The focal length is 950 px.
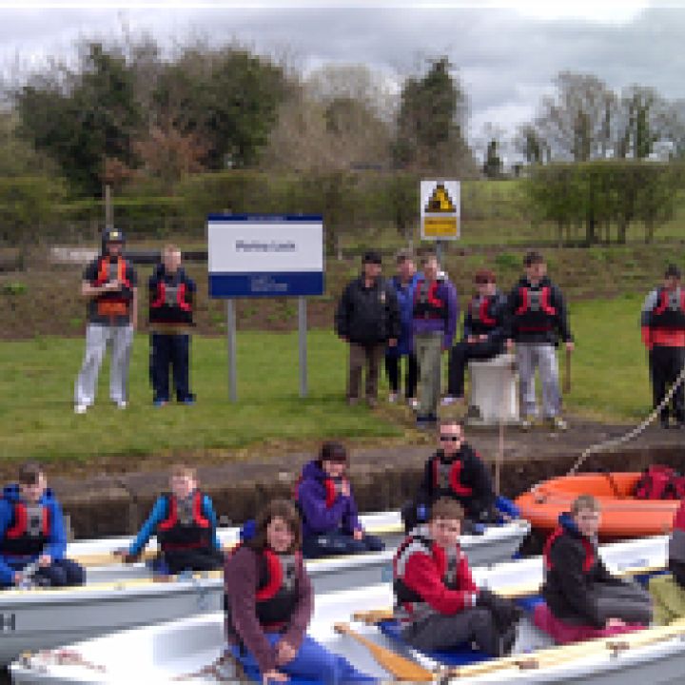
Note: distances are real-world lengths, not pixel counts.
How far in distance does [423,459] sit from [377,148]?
21544 mm

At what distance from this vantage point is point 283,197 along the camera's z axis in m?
23.8

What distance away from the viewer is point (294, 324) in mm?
20969

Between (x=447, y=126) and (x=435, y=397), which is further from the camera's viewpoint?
(x=447, y=126)

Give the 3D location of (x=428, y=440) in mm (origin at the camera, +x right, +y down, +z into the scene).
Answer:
(949, 1086, 10508)

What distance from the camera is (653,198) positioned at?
26328mm

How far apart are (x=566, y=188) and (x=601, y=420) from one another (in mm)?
15409

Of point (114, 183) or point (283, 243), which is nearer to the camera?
point (283, 243)

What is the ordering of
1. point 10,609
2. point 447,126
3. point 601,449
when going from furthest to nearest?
point 447,126, point 601,449, point 10,609

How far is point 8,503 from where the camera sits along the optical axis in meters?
6.97

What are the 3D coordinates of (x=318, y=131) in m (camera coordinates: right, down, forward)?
(-0.75, -6.53, 29.53)

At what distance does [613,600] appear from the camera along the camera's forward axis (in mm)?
6113

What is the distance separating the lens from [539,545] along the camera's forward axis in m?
9.05

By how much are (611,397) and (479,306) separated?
294 cm

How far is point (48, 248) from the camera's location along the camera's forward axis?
2305 cm

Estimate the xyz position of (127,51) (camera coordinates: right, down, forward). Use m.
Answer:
(-8.73, -11.77, 38.59)

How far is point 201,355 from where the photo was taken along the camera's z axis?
56.3ft

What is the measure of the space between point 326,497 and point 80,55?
3327 centimetres

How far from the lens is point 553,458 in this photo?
33.9 ft

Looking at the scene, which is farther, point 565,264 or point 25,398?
point 565,264

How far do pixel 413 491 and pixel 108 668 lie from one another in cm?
461

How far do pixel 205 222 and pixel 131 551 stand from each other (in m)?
17.9

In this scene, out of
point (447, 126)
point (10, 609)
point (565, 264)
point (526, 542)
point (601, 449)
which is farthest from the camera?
point (447, 126)
